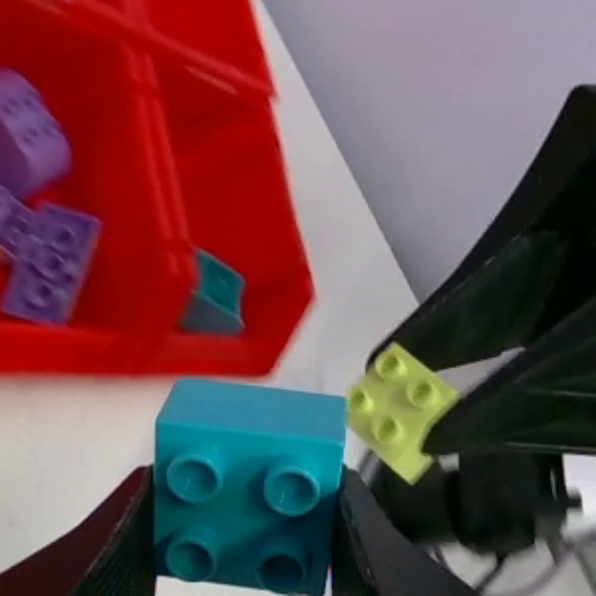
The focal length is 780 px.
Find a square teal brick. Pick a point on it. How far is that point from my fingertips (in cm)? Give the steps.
Where the fingertips would meet: at (246, 481), depth ≈ 14.9 cm
Square teal brick: at (245, 483), depth ≈ 12.9 cm
Forward = object depth − fingertip depth = 12.9 − 14.9 = -2.0 cm
Right of the fingertips ≈ 0.1 cm
Down from the fingertips ≈ -0.2 cm
Straight-line distance = √(forward² + right² + down²) = √((-2.0)² + 0.1² + (-0.2)²) = 2.0 cm
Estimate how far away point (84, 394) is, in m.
0.427
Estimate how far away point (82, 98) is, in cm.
41.6
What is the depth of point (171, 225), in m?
0.397
